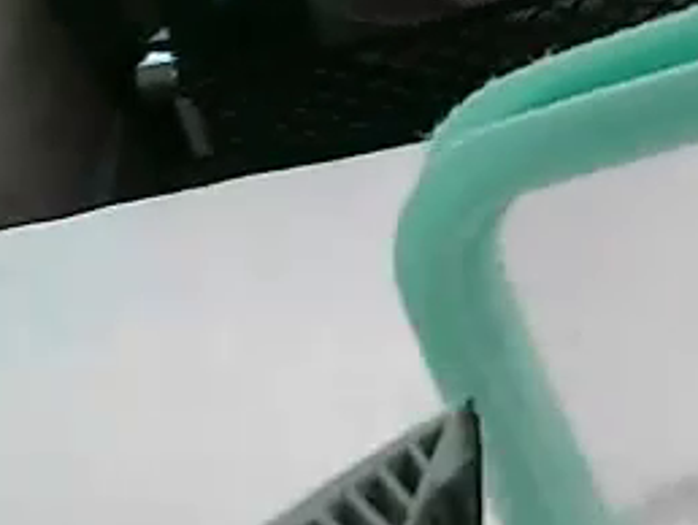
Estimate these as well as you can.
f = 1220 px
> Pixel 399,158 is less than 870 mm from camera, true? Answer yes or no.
Yes.
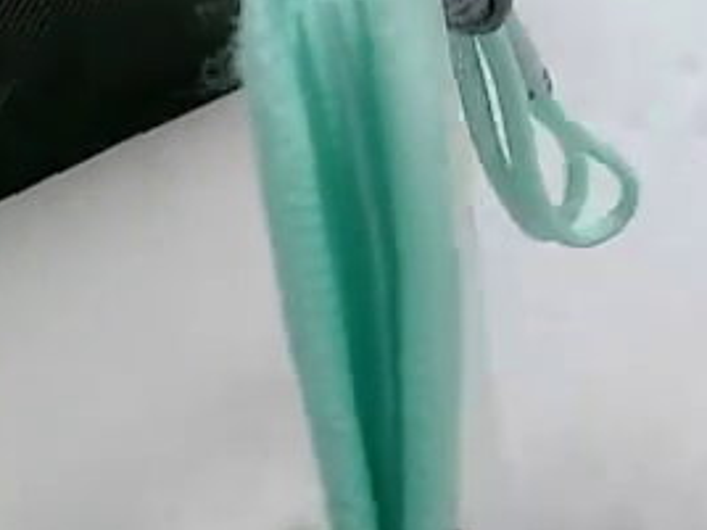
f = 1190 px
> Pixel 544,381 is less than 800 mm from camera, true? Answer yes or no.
Yes.
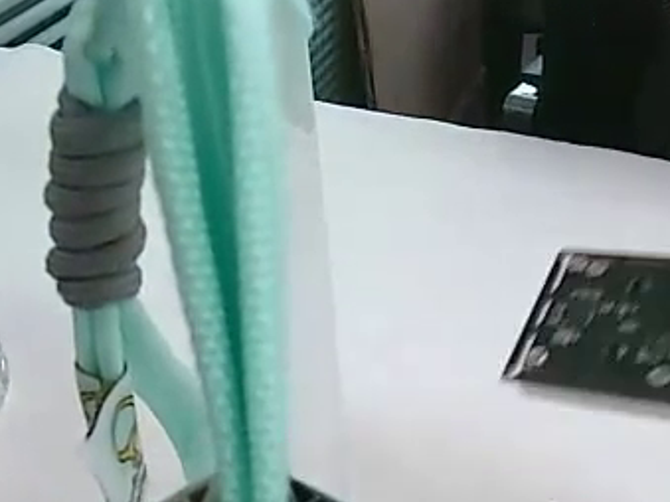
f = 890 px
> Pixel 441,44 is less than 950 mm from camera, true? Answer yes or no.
No.
